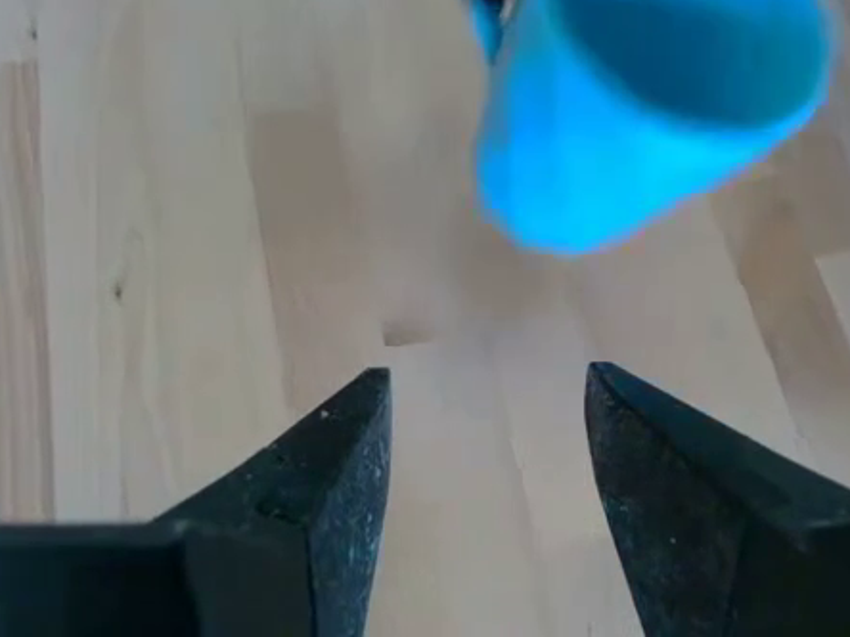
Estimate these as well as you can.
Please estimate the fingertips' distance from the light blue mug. 16.6 cm
